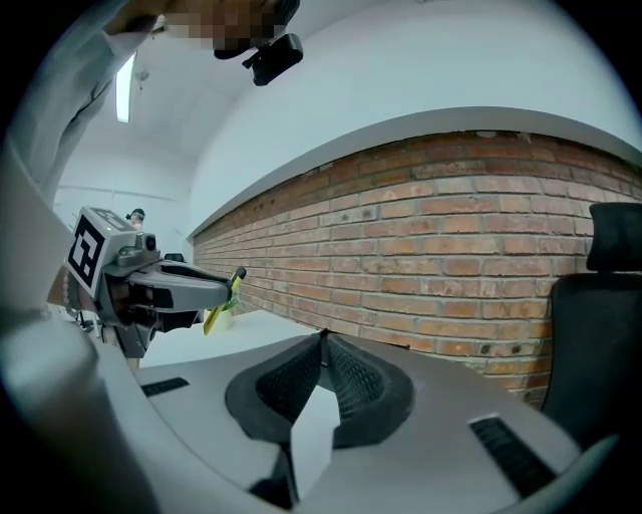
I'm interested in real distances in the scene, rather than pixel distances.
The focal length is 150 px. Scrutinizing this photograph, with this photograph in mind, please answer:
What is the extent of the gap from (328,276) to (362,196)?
33.5cm

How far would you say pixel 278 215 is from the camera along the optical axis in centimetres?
81.5

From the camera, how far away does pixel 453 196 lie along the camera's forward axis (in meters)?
0.35

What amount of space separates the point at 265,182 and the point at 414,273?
0.79 metres

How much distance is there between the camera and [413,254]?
419 mm

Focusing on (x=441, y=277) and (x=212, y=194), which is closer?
(x=441, y=277)

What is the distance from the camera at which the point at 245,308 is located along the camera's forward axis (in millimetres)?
1034

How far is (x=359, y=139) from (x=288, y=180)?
470 millimetres

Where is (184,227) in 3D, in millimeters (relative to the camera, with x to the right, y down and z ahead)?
(-2767, -616, 2426)

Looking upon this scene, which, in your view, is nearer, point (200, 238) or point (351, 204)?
point (351, 204)

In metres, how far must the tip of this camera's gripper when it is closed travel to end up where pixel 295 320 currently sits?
0.67

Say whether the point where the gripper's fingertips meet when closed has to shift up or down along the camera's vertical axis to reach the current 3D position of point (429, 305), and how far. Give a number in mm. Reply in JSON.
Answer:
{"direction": "down", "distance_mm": 90}

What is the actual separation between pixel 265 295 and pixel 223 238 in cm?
90.9

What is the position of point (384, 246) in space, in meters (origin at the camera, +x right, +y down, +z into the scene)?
(0.210, -0.037, 0.473)

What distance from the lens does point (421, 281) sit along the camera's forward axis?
40.1 centimetres

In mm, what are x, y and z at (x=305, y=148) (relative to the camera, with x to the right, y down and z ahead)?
(-57, -415, 498)

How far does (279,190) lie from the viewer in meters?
0.82

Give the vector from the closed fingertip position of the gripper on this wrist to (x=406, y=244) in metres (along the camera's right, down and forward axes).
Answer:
(0.275, -0.094, 0.326)

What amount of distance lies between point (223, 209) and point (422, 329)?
4.761 feet

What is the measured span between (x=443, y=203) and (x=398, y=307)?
13.84 inches

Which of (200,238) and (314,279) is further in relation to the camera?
(200,238)

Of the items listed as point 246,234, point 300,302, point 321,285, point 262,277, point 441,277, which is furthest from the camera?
point 246,234

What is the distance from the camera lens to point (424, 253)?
1.312ft

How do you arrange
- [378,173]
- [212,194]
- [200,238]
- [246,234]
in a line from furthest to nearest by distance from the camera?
[200,238] → [212,194] → [246,234] → [378,173]

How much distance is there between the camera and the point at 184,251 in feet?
7.95

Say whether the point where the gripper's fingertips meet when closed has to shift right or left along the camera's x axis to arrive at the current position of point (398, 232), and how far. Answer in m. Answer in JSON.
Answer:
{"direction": "right", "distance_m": 0.257}

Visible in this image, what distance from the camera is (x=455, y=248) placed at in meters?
0.35
